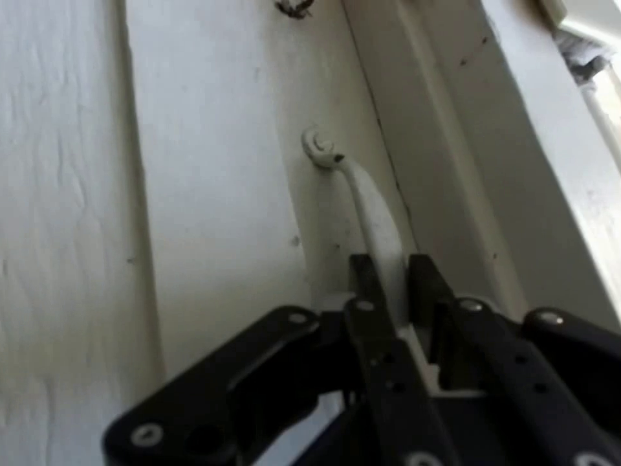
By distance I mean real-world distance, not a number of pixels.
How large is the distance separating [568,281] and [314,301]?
3.29 inches

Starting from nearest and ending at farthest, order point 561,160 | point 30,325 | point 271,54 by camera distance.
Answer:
point 30,325 → point 561,160 → point 271,54

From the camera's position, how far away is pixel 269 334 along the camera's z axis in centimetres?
11.2

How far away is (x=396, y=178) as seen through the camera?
21.1 centimetres

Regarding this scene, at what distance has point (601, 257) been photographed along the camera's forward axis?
15.2cm

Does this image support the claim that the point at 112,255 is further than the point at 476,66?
No

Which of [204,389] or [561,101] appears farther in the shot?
[561,101]

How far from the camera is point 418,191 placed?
0.660 ft

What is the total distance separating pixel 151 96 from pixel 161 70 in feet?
0.041

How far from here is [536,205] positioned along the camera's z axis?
0.164 metres

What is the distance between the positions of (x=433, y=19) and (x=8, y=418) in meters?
0.203

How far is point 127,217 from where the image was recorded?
150 millimetres

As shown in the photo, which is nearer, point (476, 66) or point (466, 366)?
point (466, 366)

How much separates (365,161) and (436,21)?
6.4 cm

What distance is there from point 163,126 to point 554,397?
0.459 feet

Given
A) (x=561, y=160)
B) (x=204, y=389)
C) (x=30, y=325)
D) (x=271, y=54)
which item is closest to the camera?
(x=204, y=389)

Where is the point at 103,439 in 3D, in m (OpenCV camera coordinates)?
(-0.035, 0.035, 0.080)

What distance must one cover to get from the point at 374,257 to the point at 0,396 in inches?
4.46

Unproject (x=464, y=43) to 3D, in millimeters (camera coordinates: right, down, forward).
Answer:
(60, -74, 188)

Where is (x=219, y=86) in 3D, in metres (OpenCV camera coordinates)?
(-0.035, -0.057, 0.183)

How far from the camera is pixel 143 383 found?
13.4 centimetres

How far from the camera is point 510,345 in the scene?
4.03 inches

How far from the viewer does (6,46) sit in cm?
15.3
